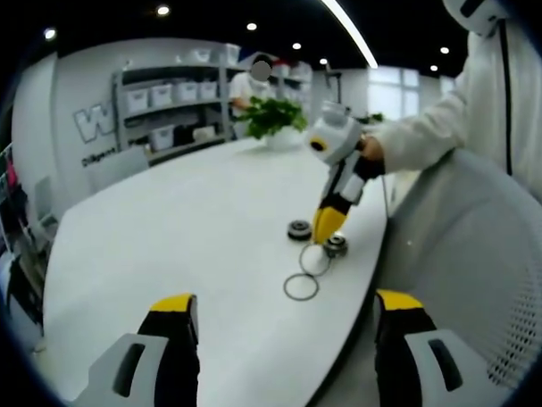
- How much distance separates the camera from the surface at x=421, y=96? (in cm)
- About 311.4 centimeters.
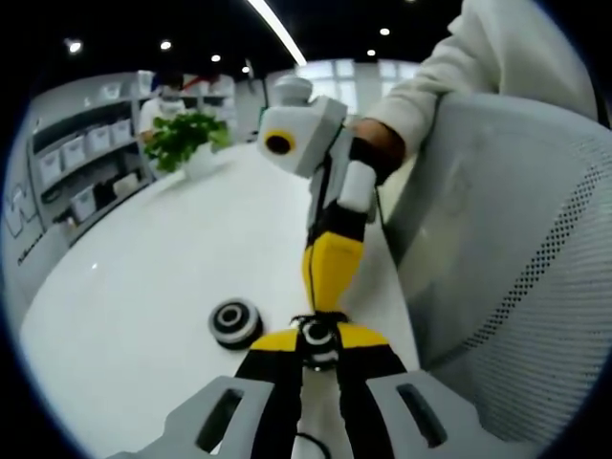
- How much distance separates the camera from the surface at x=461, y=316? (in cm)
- About 12.0 centimeters.
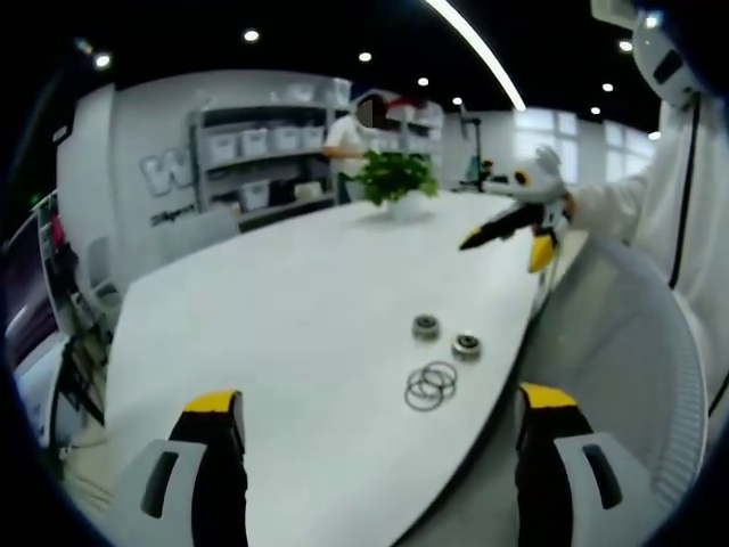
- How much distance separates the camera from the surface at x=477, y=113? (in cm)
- About 419.1 centimeters.
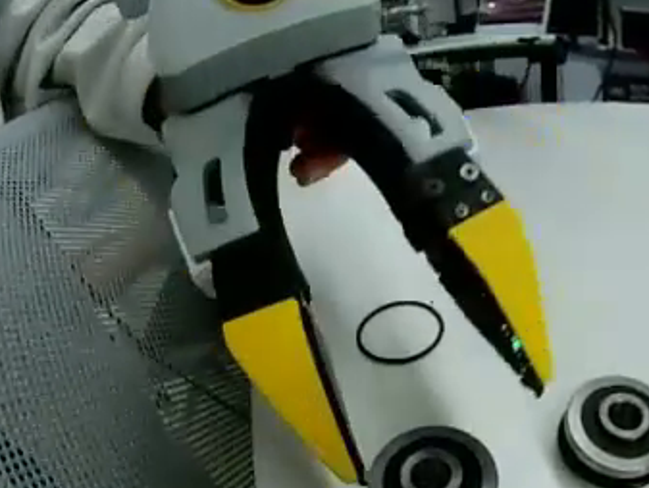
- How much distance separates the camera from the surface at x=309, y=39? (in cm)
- About 12.5 centimeters.
